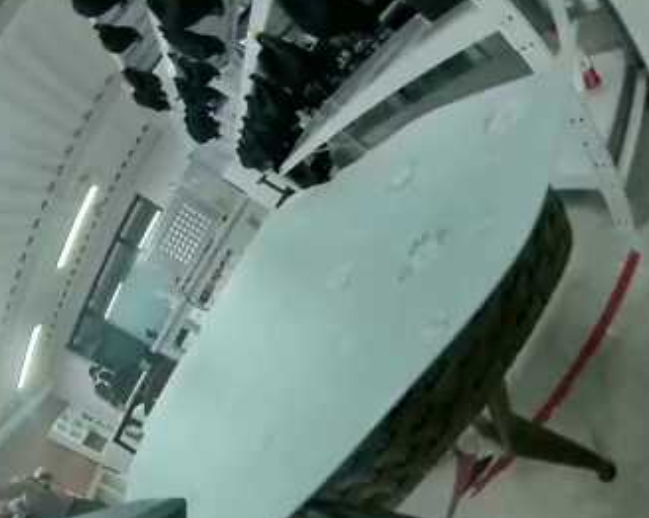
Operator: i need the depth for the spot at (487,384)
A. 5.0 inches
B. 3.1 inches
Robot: A
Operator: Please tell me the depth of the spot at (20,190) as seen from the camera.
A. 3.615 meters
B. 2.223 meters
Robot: B
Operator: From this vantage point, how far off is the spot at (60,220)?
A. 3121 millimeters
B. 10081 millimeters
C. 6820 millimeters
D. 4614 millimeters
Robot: A
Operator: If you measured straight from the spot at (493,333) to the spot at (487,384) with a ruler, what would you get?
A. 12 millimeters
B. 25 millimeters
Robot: B
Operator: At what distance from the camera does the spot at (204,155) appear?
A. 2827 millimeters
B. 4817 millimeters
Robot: B
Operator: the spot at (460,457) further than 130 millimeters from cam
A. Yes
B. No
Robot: A
